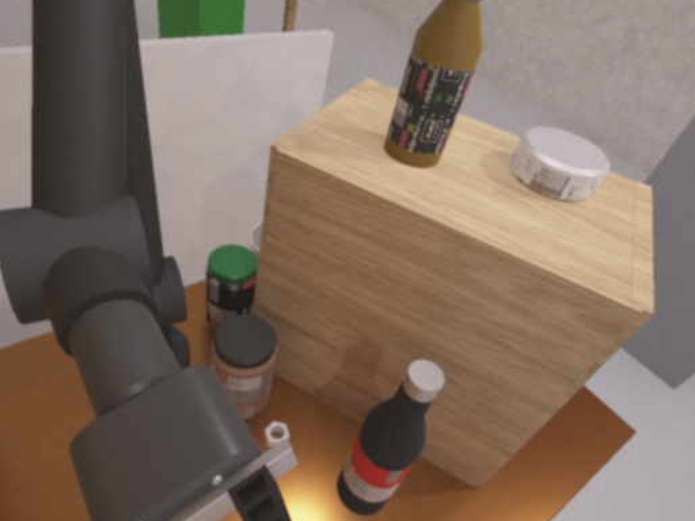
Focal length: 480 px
Prompt: Looking at this photo, what's the depth of the bottle at (x=439, y=73)? Tell me briefly.
Response: Approximately 39.7 centimetres.

Prompt: From this vantage point, how far off is the jar at (x=245, y=361)? Tell me briefly.
Response: The depth is 49.6 centimetres.

Prompt: What distance separates the can at (x=558, y=164) from the camera? Tell me briefly.
Response: Looks like 44.1 centimetres.

Prompt: Is the spot at (x=247, y=292) more in the foreground than the spot at (x=512, y=449)? True or false?
Response: false

Prompt: Depth check: which is nearer the camera, the spot at (x=524, y=433) or the spot at (x=140, y=179)? Tell me briefly.
Response: The spot at (x=140, y=179), it seems.

Prompt: Could you work out the distance between the spot at (x=363, y=386) and the can at (x=558, y=164)? Tell me briefly.
Response: Around 31.3 centimetres, point to point.

Prompt: How far away from the viewer does the spot at (x=383, y=444) sit? Tell me briefly.
Response: It's 42.8 centimetres away.

